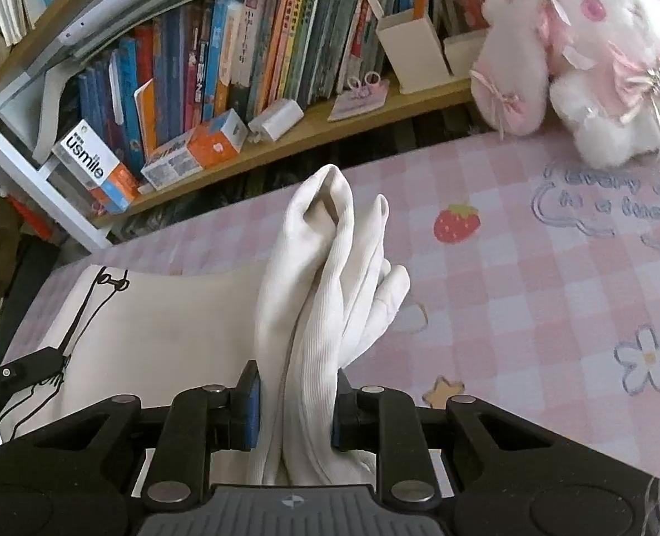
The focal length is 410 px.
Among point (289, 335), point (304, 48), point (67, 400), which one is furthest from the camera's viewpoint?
point (304, 48)

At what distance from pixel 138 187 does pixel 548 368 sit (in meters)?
0.56

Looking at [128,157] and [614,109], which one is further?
[128,157]

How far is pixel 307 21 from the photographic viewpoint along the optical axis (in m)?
0.40

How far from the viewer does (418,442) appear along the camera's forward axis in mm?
72

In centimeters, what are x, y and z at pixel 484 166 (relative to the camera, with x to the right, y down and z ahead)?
(13.6, -8.8, 33.9)

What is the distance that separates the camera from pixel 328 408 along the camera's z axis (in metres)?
0.11

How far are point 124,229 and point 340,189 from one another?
0.62m

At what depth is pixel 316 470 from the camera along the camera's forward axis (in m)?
0.10

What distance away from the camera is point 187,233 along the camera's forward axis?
500 millimetres

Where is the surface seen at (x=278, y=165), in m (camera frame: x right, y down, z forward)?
(-0.063, -0.129, 0.510)

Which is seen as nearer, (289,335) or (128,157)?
(289,335)

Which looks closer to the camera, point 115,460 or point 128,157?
point 115,460

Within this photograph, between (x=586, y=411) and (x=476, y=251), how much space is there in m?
0.14

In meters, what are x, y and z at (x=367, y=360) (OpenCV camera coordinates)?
(0.026, 0.061, 0.274)

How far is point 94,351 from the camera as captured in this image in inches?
7.78

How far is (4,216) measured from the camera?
58.0cm

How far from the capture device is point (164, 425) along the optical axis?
0.07 metres

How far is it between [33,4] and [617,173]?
24.67 inches

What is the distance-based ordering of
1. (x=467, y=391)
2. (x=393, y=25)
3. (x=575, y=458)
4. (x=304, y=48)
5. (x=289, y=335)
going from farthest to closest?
(x=304, y=48), (x=393, y=25), (x=467, y=391), (x=289, y=335), (x=575, y=458)

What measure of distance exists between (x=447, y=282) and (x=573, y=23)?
0.21 metres

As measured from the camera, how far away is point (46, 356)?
0.21m

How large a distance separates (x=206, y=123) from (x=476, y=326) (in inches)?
16.54
